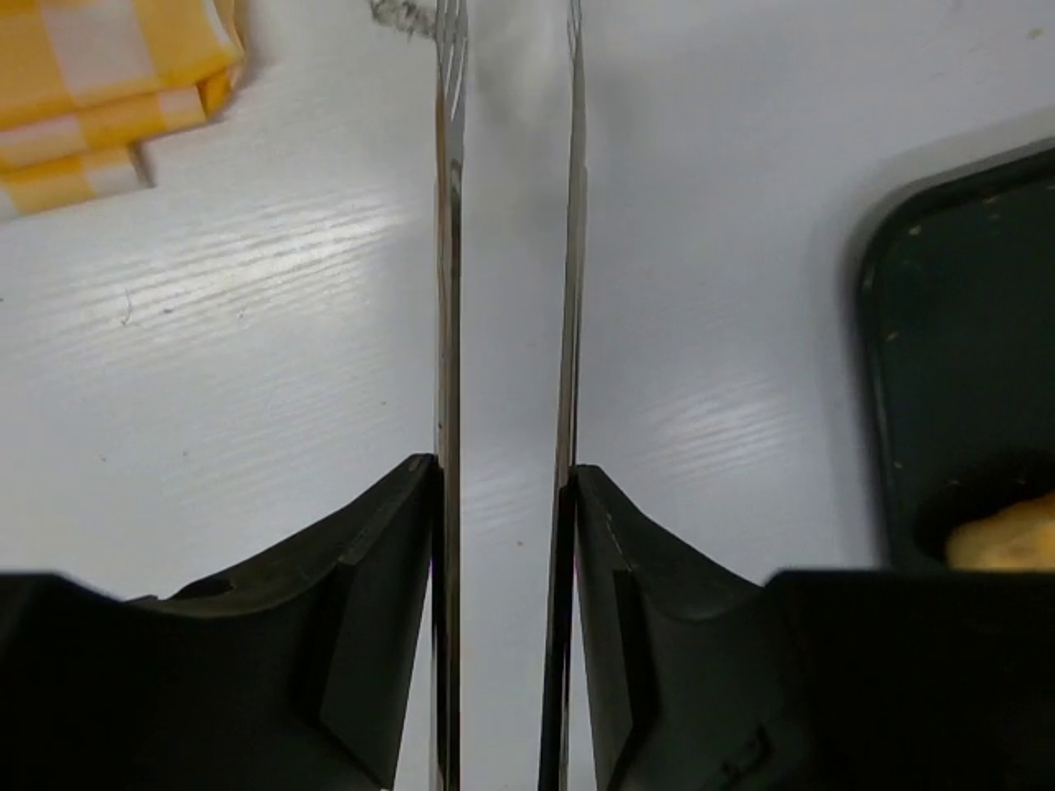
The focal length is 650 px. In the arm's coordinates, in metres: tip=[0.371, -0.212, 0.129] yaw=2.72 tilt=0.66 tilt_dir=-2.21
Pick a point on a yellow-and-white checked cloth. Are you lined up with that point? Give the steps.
Yellow-and-white checked cloth: pixel (101, 74)
Where the gripper would land if lowered straight down: (467, 378)
Offset right in the image ≈ -0.113 m
Offset up in the image ≈ 0.102 m
Image right, in the arm's axes = (cos(yaw), sin(yaw)) = (cos(2.72), sin(2.72)) = (-0.912, 0.409)
Image up, in the arm's axes = (-sin(yaw), cos(yaw)) = (-0.409, -0.912)
Move = offset right · image right + offset up · image up = -0.113 · (-0.912, 0.409) + 0.102 · (-0.409, -0.912) = (0.061, -0.139) m
Target = tip + move = (0.371, -0.212) + (0.061, -0.139) = (0.432, -0.351) m
Distance to move = √(0.061² + (-0.139)²) = 0.152 m
Lined up (within 0.02 m)? 0.152 ≥ 0.02, so no
